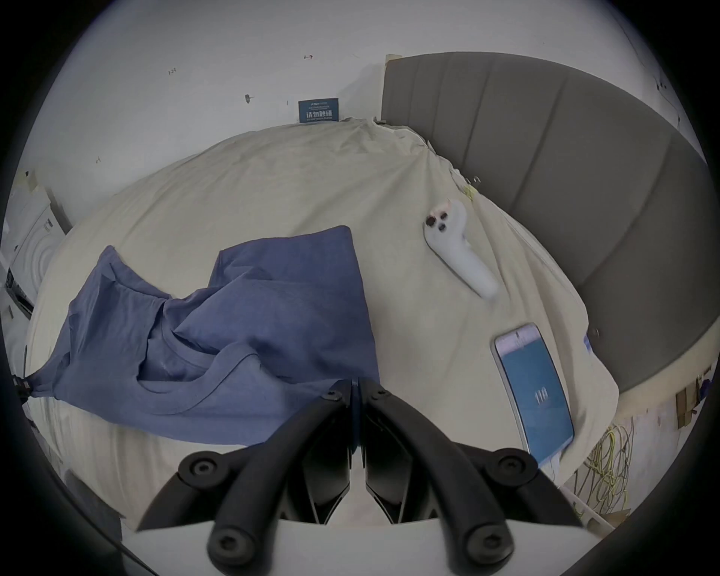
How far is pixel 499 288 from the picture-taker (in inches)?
8.71

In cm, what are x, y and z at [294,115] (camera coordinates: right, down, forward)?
(-29.6, -77.7, 71.8)

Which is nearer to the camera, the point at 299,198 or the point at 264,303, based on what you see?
the point at 264,303

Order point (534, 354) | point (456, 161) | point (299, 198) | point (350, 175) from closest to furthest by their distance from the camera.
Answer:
point (534, 354)
point (299, 198)
point (350, 175)
point (456, 161)

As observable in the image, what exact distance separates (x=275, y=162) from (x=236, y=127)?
62.7cm

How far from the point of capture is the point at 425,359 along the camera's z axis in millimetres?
179

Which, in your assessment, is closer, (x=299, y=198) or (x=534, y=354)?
(x=534, y=354)

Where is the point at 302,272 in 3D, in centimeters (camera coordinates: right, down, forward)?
(-5.9, -1.7, 21.5)

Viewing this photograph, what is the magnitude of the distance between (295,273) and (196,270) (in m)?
0.15

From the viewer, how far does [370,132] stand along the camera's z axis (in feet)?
1.76

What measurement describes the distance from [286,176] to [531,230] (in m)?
0.44

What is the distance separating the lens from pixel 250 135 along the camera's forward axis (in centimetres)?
65.2

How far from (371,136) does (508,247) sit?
49.9 cm

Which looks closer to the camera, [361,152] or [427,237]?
[427,237]

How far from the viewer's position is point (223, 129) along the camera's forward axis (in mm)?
656

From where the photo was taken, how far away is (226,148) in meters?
0.56

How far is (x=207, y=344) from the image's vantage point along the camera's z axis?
0.16m

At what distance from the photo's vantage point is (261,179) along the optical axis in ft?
1.19

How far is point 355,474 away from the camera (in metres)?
0.12

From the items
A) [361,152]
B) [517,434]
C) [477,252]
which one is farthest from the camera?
[361,152]

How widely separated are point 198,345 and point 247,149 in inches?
24.69

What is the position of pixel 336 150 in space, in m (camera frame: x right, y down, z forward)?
(-0.057, -0.328, 0.436)

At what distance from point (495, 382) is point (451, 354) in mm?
55
